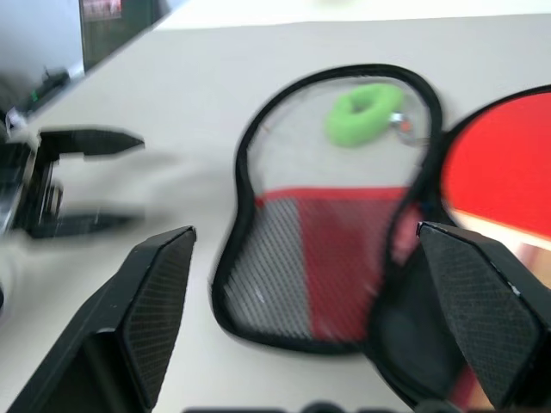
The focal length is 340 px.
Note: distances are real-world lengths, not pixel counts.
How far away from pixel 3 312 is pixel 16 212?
0.438ft

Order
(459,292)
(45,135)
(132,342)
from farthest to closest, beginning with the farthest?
(45,135), (459,292), (132,342)

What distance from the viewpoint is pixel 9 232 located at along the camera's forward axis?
213 mm

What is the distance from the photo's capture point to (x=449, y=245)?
0.289ft

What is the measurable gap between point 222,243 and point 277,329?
8.6 centimetres

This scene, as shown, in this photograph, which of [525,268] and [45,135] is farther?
[45,135]

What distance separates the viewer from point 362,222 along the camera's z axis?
242mm

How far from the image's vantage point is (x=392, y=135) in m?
0.288

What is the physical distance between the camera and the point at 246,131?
32.8 centimetres

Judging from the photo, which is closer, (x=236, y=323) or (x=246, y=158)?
(x=236, y=323)

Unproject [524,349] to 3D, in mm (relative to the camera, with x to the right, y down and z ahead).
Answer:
(46, 26, 61)

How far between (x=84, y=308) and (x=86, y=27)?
1.200 metres

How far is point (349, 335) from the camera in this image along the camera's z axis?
0.194m

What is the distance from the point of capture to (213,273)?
0.235 m

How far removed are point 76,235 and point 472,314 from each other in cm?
24.7

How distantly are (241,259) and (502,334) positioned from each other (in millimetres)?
195

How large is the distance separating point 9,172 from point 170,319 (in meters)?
0.212

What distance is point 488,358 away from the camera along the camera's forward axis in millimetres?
72

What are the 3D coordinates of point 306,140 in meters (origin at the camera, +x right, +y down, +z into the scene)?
(0.030, -0.062, 0.315)

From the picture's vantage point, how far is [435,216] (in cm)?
21.9

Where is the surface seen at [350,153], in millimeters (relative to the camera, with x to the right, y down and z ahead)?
(66, -46, 290)

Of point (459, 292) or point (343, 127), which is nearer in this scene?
point (459, 292)

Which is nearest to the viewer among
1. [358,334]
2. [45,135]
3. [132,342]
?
[132,342]
